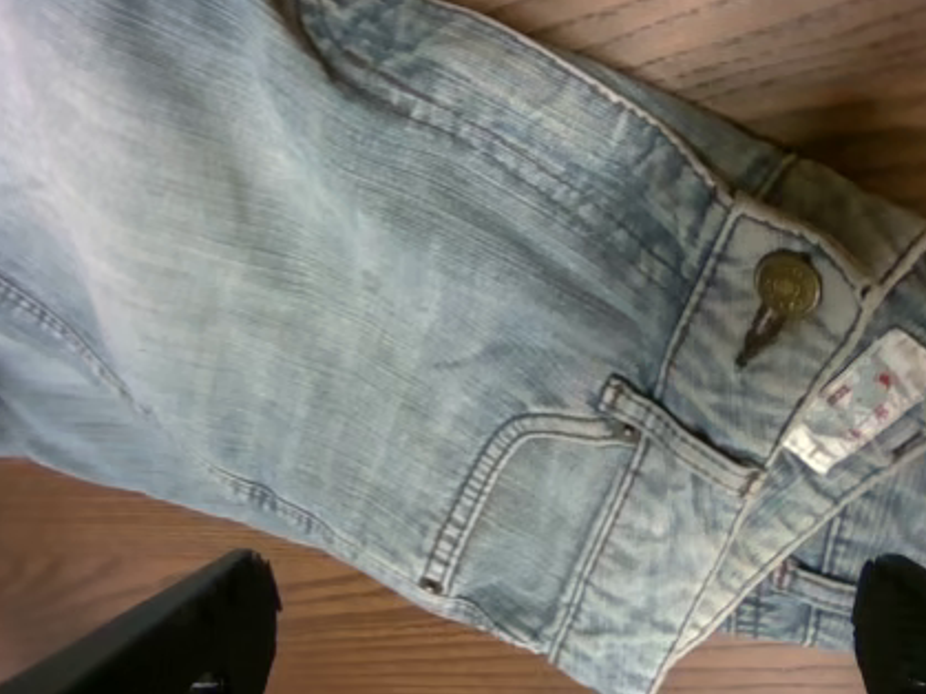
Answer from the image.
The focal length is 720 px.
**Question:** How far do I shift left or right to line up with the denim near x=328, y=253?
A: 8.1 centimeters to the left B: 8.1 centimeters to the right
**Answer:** A

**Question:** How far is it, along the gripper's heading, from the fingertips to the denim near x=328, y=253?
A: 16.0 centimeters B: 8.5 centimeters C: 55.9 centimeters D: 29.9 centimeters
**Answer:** A

